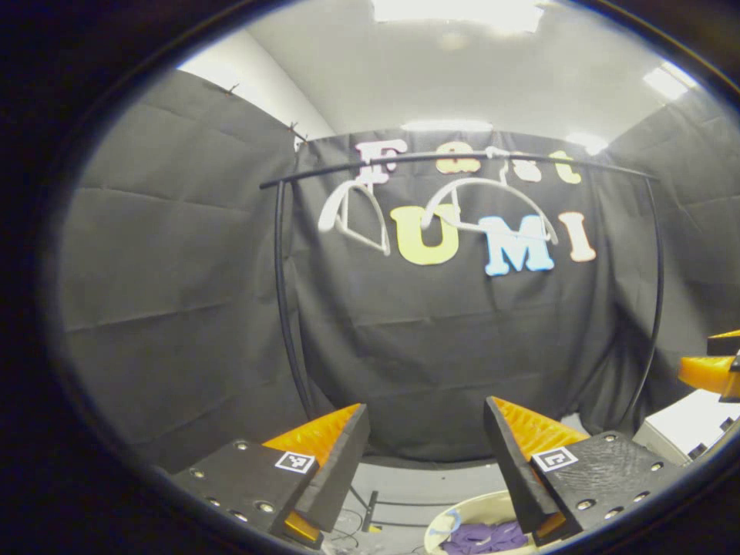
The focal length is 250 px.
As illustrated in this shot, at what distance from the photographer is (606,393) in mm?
767

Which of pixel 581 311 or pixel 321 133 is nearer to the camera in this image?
pixel 581 311

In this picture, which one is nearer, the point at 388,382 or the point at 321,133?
the point at 388,382

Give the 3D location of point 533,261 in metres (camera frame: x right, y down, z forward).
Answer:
(0.712, -0.081, 0.905)

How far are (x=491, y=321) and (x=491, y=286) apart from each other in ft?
0.57

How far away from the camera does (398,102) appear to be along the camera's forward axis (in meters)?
2.11

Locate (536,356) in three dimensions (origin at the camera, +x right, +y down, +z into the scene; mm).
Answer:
(779, 441, 923)

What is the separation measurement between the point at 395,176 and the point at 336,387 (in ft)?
4.08

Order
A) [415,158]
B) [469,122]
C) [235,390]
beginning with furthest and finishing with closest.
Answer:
1. [469,122]
2. [235,390]
3. [415,158]

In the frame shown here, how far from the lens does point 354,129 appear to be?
273.4cm

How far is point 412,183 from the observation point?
3.768 feet

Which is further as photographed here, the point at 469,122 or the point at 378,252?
the point at 469,122

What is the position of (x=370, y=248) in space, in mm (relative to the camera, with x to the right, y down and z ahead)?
(0, -150, 1121)

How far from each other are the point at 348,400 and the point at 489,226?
1.18 m

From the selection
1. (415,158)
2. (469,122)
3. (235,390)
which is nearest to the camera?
(415,158)

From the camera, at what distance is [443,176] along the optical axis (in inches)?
43.82

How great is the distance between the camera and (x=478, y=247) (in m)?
0.97

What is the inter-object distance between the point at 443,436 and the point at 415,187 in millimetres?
1513

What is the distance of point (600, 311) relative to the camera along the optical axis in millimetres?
817

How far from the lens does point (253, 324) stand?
962 mm

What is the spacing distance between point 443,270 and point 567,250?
0.62 m

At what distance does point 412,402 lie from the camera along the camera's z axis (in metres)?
1.04

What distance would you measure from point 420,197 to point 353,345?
33.82 inches
